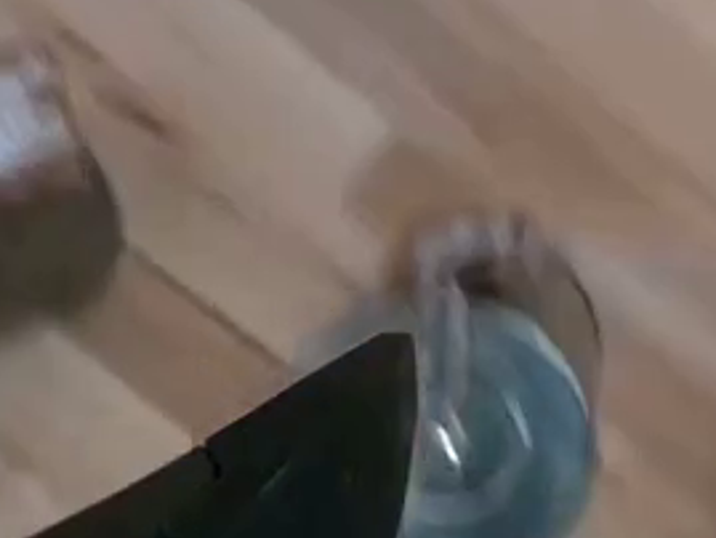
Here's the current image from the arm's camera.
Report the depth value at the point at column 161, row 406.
around 0.338 m
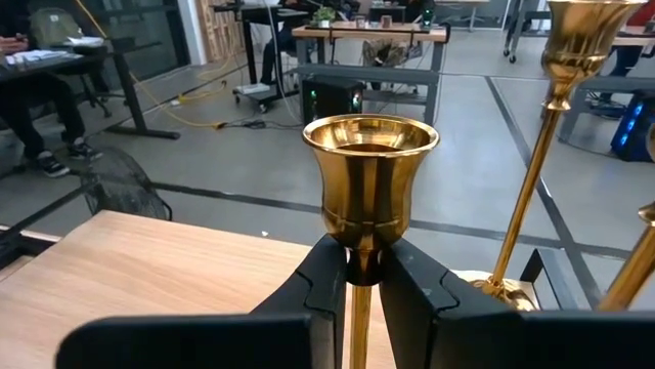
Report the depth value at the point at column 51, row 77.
around 2.256 m
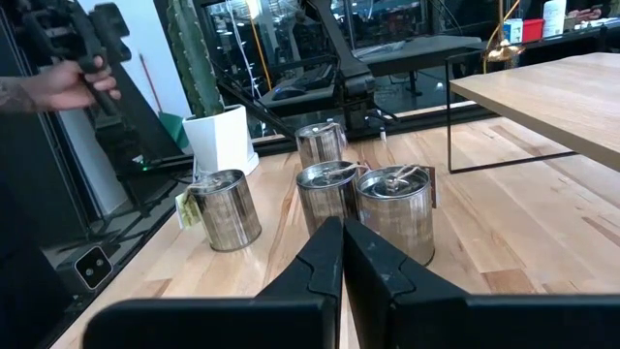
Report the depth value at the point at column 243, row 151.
around 0.675 m
